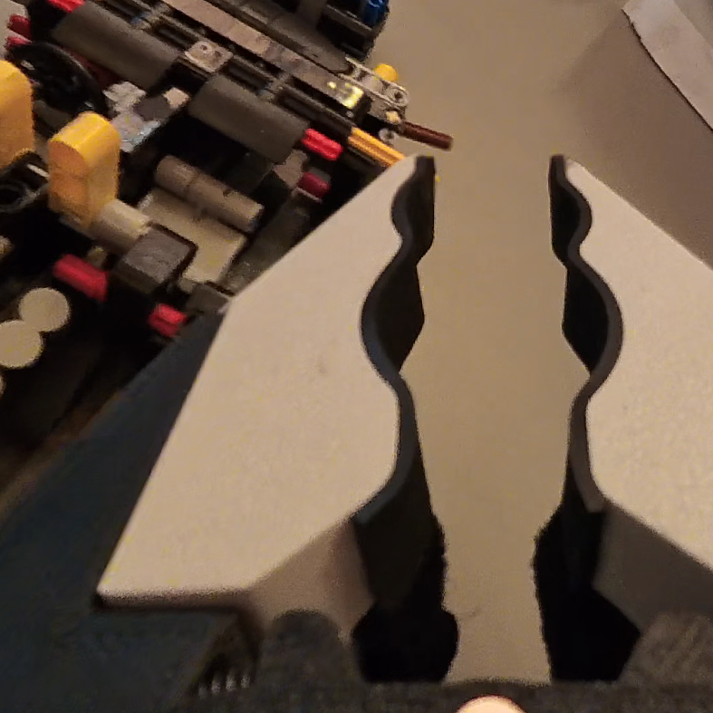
Find the distance between the spot at column 631, row 392 and the camera.
1: 12 inches
2: 8 inches
3: 3 inches
4: 5 inches
3: 3 inches
Find the distance between the spot at column 669, row 334 and the camera.
1: 3 inches
2: 6 inches
1: 3 inches
Find the distance between the spot at column 516, row 367 and the camera.
1: 8 inches
2: 4 inches
1: 8 inches
Find the distance between the spot at column 618, row 3 and the camera.
1: 12 inches
2: 22 inches
3: 38 inches
1: 12 inches
Find the distance between the spot at column 104, row 633 and the camera. Measure in inches. No need to be exact.
3 inches
Find the distance between the spot at column 705, row 516 and the camera.
1: 3 inches
2: 5 inches
1: 3 inches
What's the as-the-crow-flies distance from the spot at column 516, row 367 to the spot at column 631, row 392?
1: 8 inches
2: 5 inches
2: 5 inches
How far from the camera would you say the spot at column 172, row 463 is?
1: 3 inches
2: 1 inch
1: 3 inches
